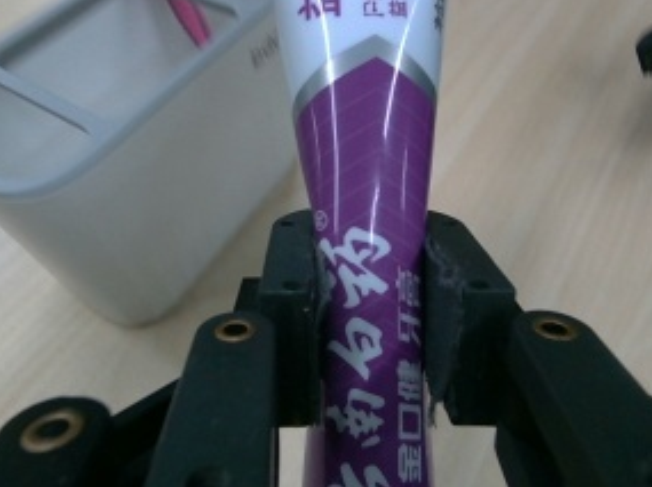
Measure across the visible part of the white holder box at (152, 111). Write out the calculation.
Physical size ≈ 12.5 cm
Endpoints: (45, 14), (255, 205)
Apparent size = √((255 - 45)² + (205 - 14)²) = 284 px
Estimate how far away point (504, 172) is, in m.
0.295
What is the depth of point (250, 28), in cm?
19.5
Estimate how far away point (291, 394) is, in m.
0.068
